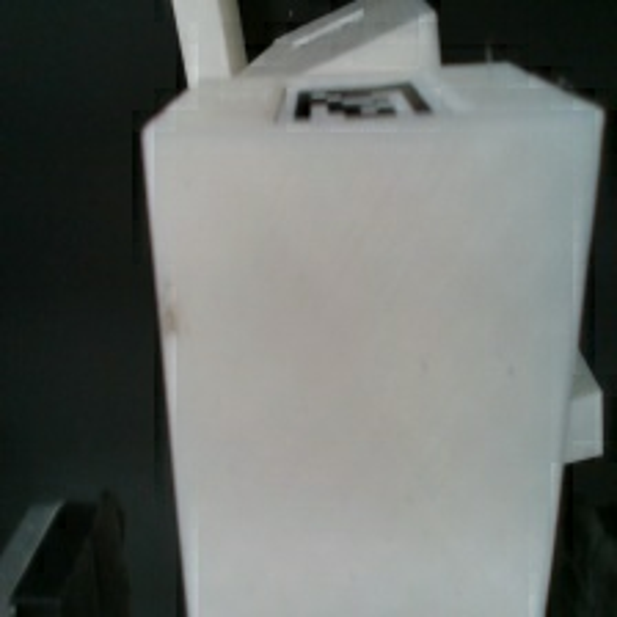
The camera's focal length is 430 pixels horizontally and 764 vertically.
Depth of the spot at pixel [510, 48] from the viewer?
20.5cm

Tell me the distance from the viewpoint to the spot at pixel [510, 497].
6.4cm

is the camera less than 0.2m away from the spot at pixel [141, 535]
no

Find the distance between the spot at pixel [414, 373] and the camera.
6.0cm

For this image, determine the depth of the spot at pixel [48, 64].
23.2cm

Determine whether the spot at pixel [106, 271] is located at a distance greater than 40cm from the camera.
no

